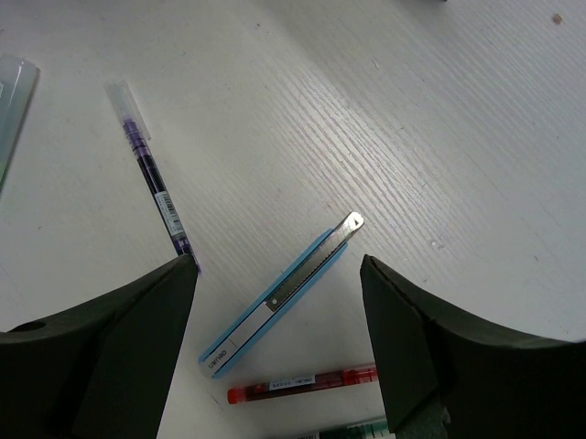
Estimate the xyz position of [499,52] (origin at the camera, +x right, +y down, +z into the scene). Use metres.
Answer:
(0.129, -0.108, 0.222)

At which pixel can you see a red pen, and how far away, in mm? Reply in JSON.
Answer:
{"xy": [302, 386], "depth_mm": 226}

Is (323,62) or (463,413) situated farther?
(323,62)

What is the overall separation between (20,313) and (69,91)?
0.161 m

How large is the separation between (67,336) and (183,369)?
0.191 meters

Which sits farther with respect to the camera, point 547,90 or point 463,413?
point 547,90

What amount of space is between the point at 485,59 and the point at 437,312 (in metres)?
0.203

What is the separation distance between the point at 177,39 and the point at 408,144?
0.561 ft

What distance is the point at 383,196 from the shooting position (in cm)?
22.8

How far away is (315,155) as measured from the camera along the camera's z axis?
0.233 m

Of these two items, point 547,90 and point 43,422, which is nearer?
point 43,422

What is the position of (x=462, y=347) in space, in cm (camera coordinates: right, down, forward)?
(3.0, 2.2, 6.3)

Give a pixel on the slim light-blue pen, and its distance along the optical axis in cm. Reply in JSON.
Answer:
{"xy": [273, 309], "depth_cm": 23.0}

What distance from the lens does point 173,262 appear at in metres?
0.132

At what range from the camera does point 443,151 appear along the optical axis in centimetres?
22.5

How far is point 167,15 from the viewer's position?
24.4 centimetres

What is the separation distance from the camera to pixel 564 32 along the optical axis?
0.718 feet

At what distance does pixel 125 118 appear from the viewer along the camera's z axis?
244 mm

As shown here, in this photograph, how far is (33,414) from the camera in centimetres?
6.1
